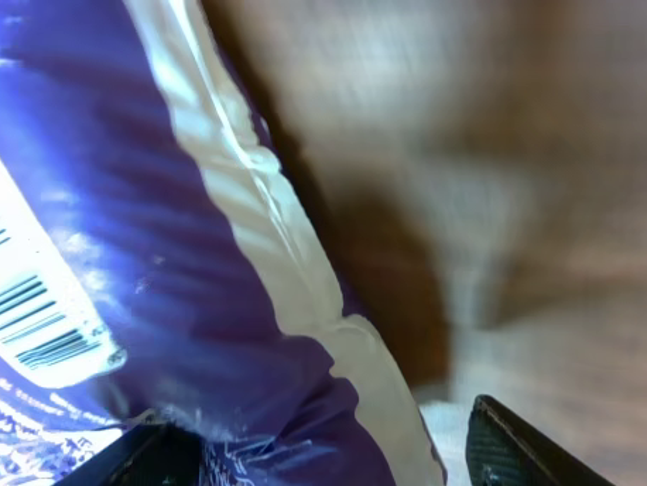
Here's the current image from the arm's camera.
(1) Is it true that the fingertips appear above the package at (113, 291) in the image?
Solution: no
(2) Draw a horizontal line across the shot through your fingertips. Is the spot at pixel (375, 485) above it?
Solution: no
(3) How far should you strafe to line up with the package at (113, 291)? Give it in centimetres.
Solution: 3.7 to the left
